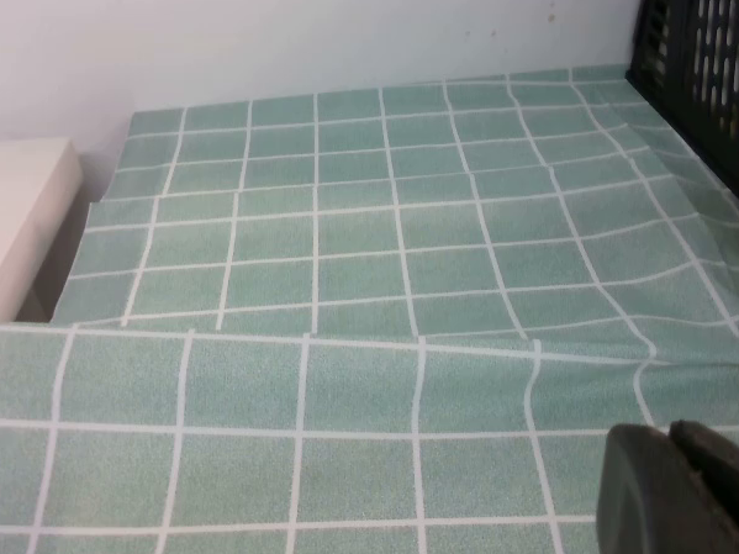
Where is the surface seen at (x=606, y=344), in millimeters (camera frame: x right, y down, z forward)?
(101, 29, 319)

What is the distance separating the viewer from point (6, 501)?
0.973 ft

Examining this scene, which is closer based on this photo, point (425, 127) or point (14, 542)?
point (14, 542)

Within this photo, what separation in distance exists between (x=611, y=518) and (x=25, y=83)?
0.573 metres

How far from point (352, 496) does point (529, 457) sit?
7.4 cm

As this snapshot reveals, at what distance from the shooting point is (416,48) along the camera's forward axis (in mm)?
578

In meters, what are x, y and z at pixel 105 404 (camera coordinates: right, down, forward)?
(-0.109, 0.053, 0.313)

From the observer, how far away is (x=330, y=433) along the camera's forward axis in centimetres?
31.2

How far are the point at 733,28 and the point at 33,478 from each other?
1.436 feet

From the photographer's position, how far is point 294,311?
0.387 meters

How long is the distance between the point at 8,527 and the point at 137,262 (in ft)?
0.578

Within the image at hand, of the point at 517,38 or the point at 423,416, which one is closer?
the point at 423,416

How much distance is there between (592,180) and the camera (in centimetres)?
46.4

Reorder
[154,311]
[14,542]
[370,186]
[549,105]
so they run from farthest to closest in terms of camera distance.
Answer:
[549,105]
[370,186]
[154,311]
[14,542]

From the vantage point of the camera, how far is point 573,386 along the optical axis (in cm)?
32.1

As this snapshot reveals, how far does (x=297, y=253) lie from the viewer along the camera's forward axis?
16.83 inches

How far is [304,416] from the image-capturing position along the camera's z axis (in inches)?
12.37

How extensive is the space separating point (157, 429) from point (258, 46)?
1.138 ft

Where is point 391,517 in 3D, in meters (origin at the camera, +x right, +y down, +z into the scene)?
(0.009, 0.092, 0.287)

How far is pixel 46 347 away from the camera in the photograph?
32.0cm

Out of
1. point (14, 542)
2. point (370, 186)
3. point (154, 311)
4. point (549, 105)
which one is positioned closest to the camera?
point (14, 542)

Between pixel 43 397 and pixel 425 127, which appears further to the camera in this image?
pixel 425 127

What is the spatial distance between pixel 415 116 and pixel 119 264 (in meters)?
0.242
